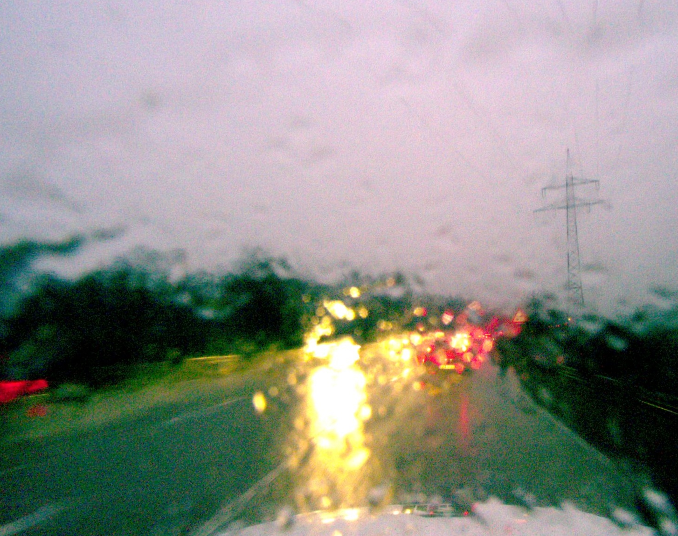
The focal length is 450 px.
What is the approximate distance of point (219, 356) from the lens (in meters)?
21.7

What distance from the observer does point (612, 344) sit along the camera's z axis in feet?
46.8

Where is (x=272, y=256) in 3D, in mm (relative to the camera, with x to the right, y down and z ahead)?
(-5054, -799, 39163)

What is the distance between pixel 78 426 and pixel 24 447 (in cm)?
129

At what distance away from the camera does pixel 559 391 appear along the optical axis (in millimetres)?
9870

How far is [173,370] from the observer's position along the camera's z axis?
1904 cm

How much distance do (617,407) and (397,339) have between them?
4271 centimetres

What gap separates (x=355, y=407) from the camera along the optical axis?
924 cm

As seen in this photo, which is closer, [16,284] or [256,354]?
[256,354]

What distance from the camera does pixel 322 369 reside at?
2623 cm

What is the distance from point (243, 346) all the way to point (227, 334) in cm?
183

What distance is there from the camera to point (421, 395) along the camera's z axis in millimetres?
10736

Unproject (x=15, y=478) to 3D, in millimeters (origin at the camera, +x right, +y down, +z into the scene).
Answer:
(-3487, 2325, 5550)

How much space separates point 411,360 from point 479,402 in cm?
438

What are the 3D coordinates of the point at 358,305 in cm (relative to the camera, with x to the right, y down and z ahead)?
(257, 451, 5592)

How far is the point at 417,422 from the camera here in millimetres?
7222

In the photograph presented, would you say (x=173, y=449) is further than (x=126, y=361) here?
No

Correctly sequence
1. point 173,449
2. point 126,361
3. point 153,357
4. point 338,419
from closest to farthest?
1. point 173,449
2. point 338,419
3. point 126,361
4. point 153,357

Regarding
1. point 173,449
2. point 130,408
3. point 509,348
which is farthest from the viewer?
point 509,348

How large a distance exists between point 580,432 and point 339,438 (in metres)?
3.62

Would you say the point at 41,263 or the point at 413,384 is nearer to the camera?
the point at 413,384

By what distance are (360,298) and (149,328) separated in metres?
39.1

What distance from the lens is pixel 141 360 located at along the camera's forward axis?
16911 millimetres
